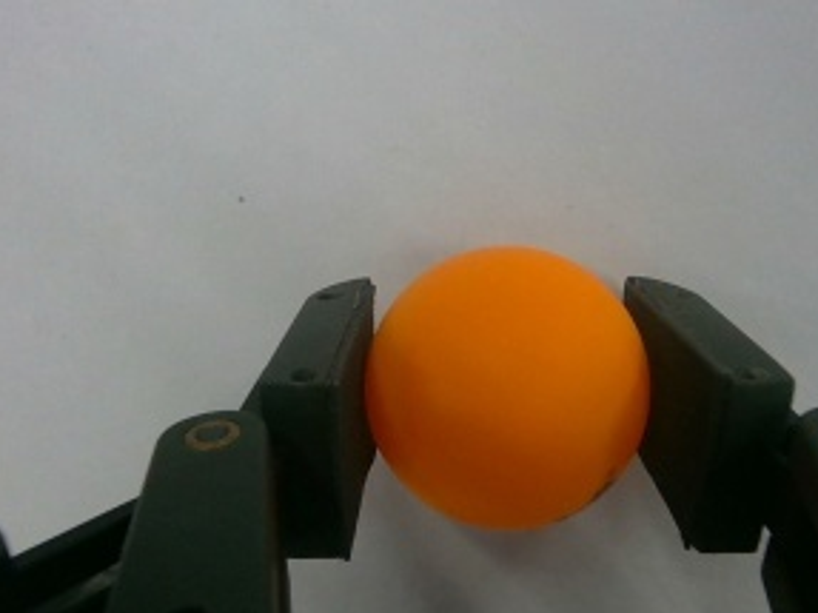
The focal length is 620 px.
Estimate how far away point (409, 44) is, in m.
0.113
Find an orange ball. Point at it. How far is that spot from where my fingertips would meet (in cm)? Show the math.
Where the fingertips would meet: at (503, 389), depth ≈ 11.2 cm
Orange ball: at (508, 369), depth ≈ 8.4 cm
Ahead = object depth - fingertip depth = 8.4 - 11.2 = -2.8 cm
Right of the fingertips ≈ -0.2 cm
Down from the fingertips ≈ -0.5 cm
Total distance = sqrt(ahead^2 + right^2 + down^2) = sqrt((-2.8)^2 + (-0.2)^2 + (-0.5)^2) = 2.9 cm
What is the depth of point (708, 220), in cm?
10.7
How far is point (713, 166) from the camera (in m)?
0.107
